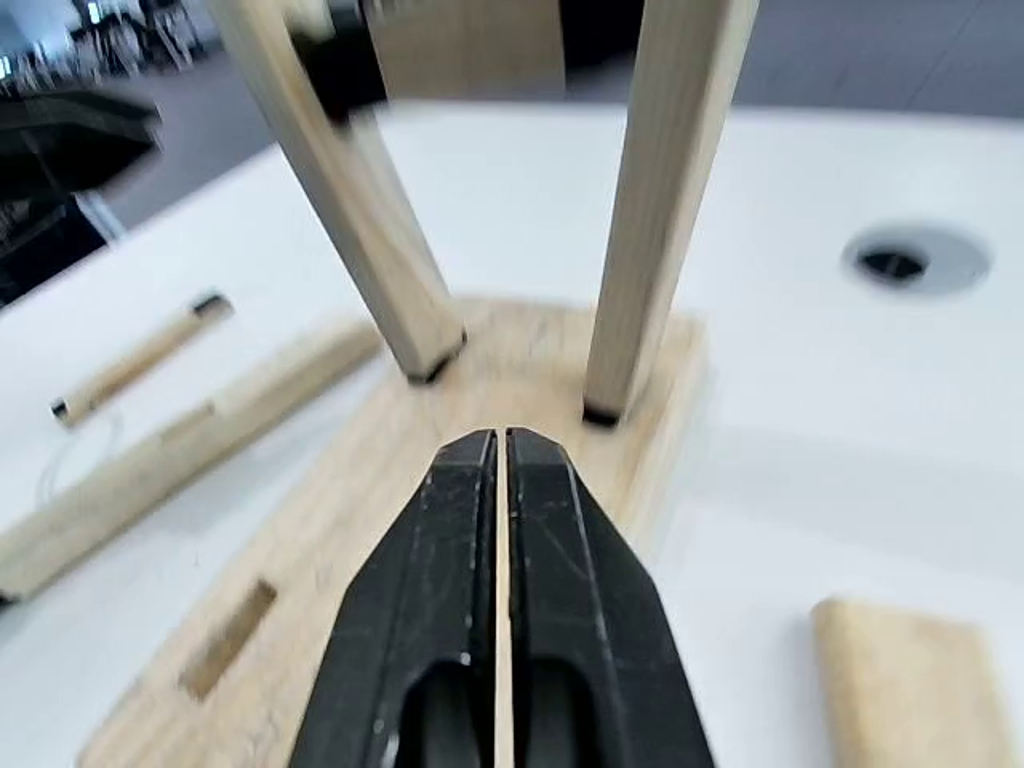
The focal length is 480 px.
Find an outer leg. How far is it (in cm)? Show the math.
Location: (368, 216)
Endpoints: (307, 196), (374, 159)
Span in the image = √((374 − 307)² + (196 − 159)²) = 77 px
Physical span ≈ 3.0 cm
Distance from the camera = focal length × physical span / span in the image = 480 × 3.0 / 77 = 18.7 cm
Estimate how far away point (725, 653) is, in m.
0.151
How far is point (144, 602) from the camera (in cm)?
21.8
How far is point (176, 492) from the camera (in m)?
0.257
